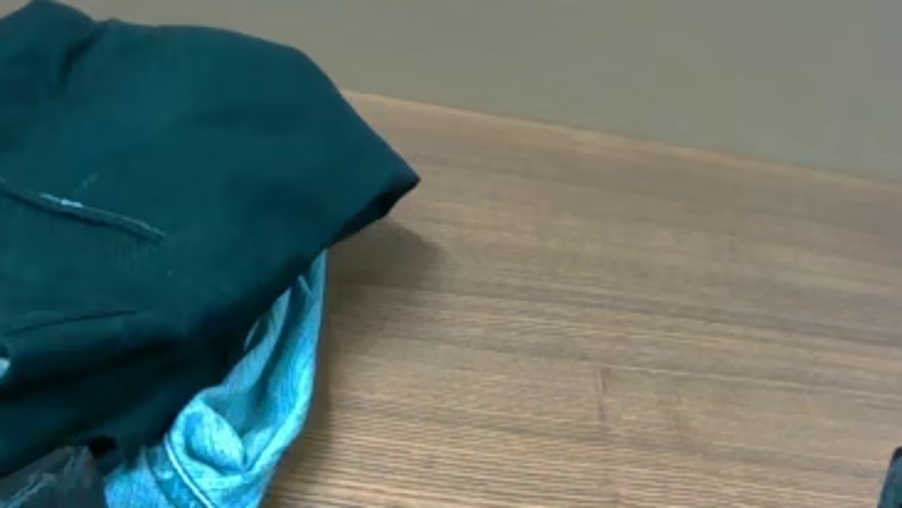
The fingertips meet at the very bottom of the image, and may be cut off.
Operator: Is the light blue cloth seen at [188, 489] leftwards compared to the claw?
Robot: Yes.
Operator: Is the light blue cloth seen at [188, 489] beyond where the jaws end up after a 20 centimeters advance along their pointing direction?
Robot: No.
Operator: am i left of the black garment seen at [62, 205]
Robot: No.
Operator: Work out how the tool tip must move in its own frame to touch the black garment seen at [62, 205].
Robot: Left: 17.8 centimeters, down: 7.2 centimeters, forward: 22.1 centimeters.
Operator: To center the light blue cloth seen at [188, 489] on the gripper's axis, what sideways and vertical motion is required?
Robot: Left: 9.8 centimeters, down: 12.1 centimeters.
